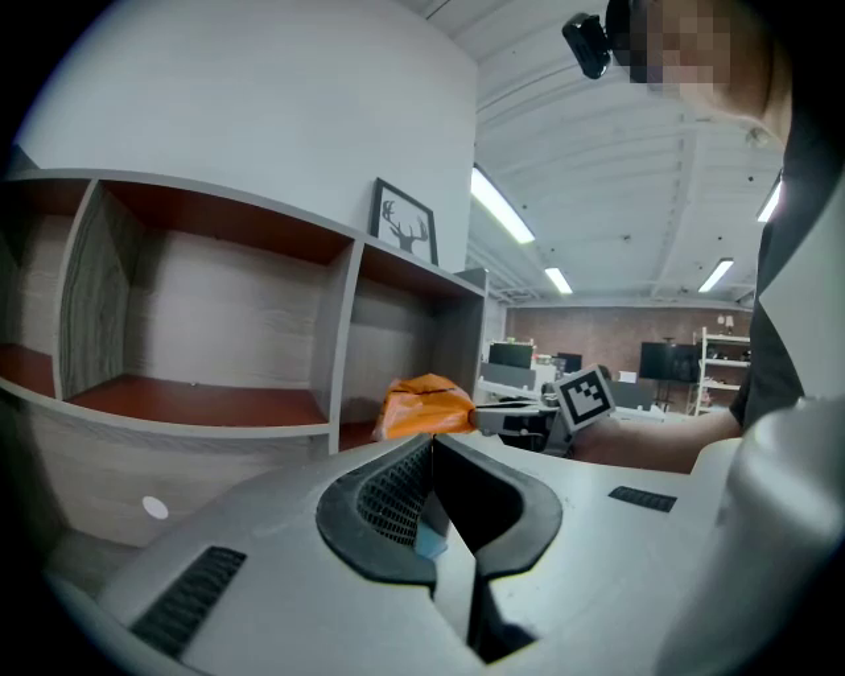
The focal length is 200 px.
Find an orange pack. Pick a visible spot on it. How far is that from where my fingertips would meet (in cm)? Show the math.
Where the fingertips would meet: at (441, 429), depth ≈ 11.0 cm
Orange pack: at (432, 404), depth ≈ 29.5 cm
Ahead = object depth - fingertip depth = 29.5 - 11.0 = 18.5 cm
Right of the fingertips ≈ -0.1 cm
Down from the fingertips ≈ 4.9 cm
Distance = √(ahead² + right² + down²) = √(18.5² + (-0.1)² + 4.9²) = 19.1 cm
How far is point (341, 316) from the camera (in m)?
0.197
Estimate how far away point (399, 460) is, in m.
0.078
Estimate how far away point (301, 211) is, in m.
0.158
